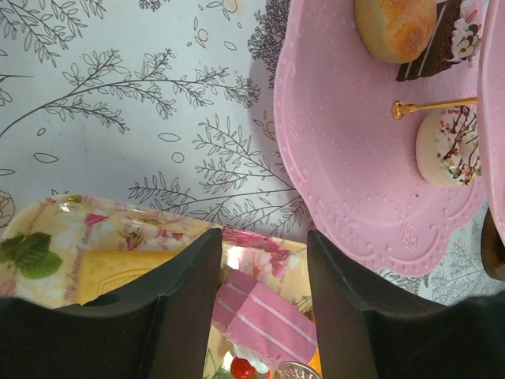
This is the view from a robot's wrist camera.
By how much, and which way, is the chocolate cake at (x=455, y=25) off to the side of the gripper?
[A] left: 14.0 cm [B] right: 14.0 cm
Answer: B
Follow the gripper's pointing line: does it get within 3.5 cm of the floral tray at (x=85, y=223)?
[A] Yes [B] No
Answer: B
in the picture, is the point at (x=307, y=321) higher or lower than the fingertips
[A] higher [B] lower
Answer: B
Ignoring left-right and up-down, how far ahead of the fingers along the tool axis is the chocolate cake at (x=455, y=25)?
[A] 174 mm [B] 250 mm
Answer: A
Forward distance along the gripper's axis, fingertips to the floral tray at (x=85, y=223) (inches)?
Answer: 0.3 in.
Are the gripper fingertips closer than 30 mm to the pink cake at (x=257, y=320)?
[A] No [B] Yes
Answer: A
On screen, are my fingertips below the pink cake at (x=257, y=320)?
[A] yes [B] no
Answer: B
